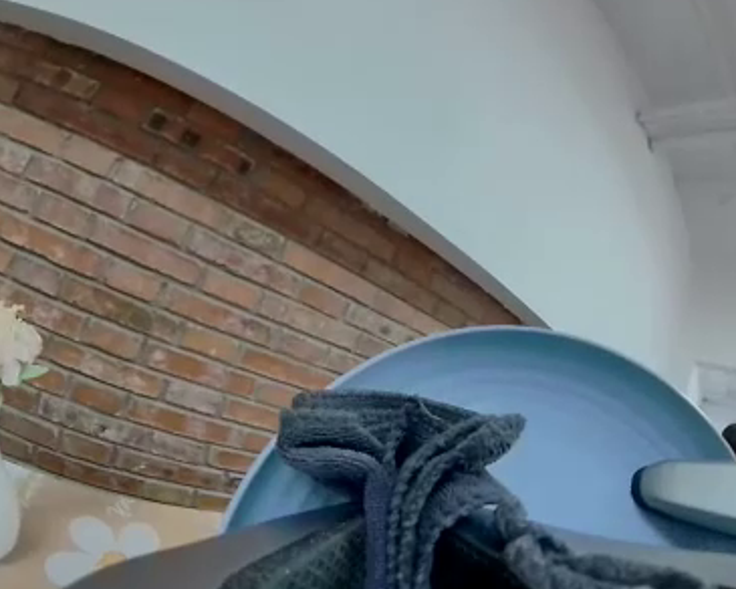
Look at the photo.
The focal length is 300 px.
**Question:** Estimate how far from the lens the spot at pixel <654, 174> is. Reply in plain English.
**Answer:** Approximately 139.3 cm.

**Question:** Is there a plate in view?
**Answer:** yes

